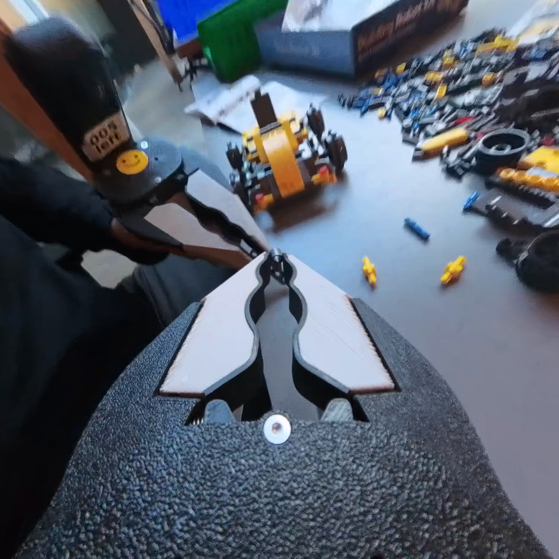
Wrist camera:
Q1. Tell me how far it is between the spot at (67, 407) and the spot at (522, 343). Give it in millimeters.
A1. 318 millimetres

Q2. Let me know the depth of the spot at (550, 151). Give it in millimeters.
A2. 177 millimetres

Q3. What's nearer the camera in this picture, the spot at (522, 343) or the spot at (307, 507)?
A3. The spot at (307, 507)

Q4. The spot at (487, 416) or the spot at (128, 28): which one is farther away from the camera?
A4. The spot at (128, 28)

